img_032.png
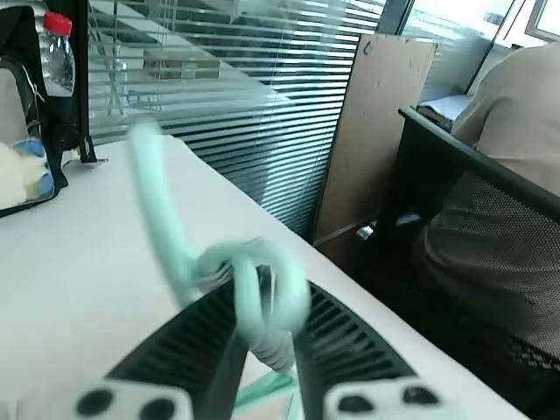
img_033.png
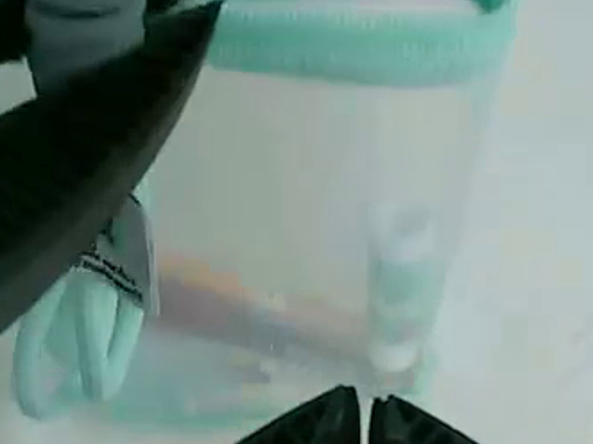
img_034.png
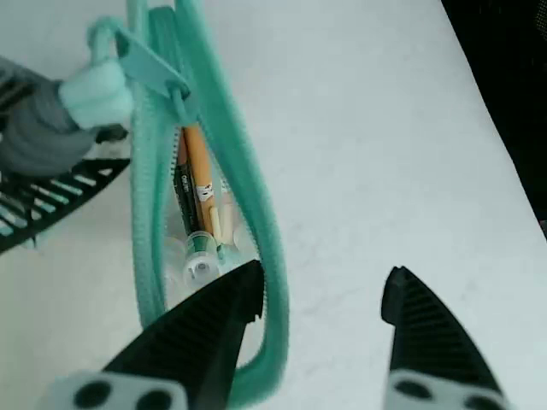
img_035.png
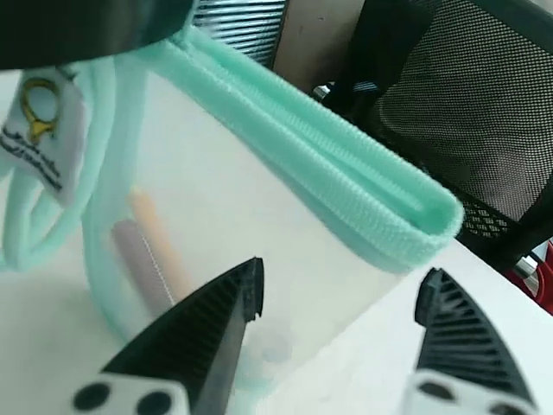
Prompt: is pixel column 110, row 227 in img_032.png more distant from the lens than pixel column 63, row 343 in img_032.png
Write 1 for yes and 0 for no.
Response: 1

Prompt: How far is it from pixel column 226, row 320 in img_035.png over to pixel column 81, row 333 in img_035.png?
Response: I'd say 19.4 centimeters.

